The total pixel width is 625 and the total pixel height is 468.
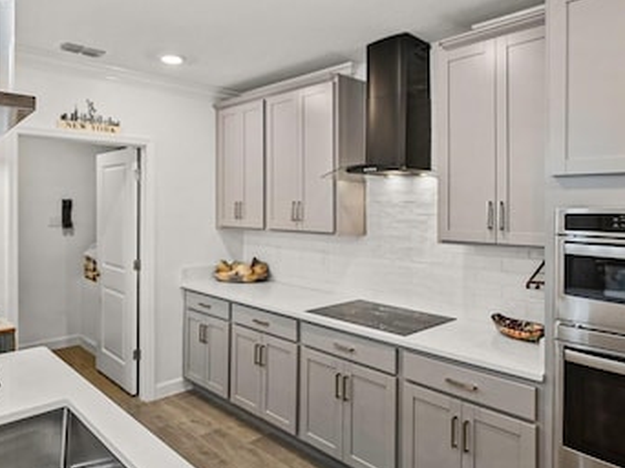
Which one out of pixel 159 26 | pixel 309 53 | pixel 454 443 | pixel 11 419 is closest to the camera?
pixel 11 419

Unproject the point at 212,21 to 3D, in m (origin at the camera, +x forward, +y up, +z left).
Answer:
(2.62, 1.17, 0.54)

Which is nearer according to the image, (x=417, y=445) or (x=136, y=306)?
(x=417, y=445)

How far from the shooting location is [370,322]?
2789 millimetres

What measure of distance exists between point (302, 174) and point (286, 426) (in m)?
1.70

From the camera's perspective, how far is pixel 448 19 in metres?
2.57

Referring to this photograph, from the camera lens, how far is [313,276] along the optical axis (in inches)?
155

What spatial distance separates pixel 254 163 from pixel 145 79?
105 cm

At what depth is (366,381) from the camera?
2651mm

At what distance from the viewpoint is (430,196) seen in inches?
123

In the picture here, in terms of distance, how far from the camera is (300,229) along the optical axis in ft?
11.7

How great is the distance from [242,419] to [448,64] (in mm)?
2797

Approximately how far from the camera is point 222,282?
4.14 meters

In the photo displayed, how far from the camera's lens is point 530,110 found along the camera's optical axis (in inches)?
87.4

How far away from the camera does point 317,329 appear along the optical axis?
9.68 ft

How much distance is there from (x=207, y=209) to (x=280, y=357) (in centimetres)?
164

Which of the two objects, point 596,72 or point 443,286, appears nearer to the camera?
point 596,72

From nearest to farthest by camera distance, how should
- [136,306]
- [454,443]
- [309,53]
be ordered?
[454,443], [309,53], [136,306]

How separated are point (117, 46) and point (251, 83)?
1190mm

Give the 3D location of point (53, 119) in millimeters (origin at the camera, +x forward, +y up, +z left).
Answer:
(3318, 783, 1752)

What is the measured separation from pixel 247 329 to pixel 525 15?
101 inches

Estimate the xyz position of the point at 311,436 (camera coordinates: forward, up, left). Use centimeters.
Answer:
(299, -122, 0)

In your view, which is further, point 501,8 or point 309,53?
point 309,53
